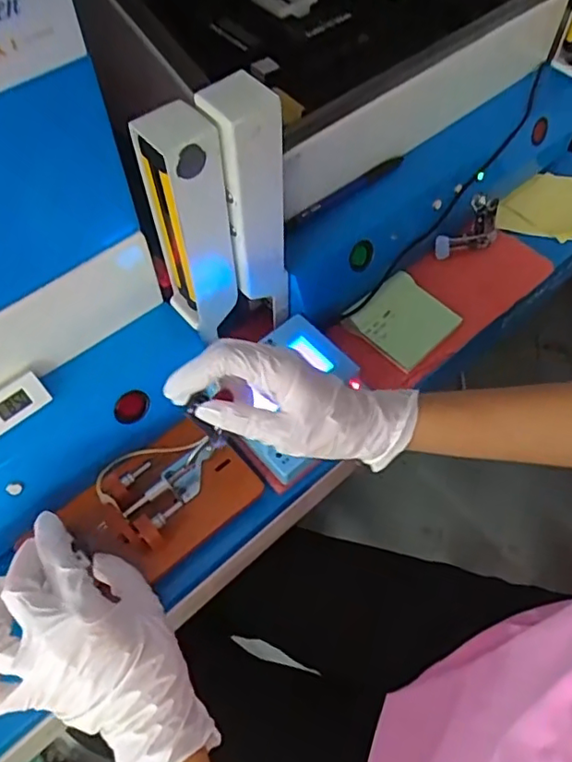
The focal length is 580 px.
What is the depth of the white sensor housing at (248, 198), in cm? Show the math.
Edge pixels: (230, 74), (287, 317)
Real size ≈ 17.4 cm
Size in pixels = √((287 − 230)² + (317 − 74)²) = 250 px
Depth = focal length × real size ÷ size in pixels = 580 × 17.4 ÷ 250 = 40.4 cm
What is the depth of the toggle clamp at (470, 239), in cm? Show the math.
Edge pixels: (497, 198), (439, 260)
Real size ≈ 8.1 cm
Size in pixels = √((497 − 439)² + (260 − 198)²) = 85 px
Depth = focal length × real size ÷ size in pixels = 580 × 8.1 ÷ 85 = 55.3 cm
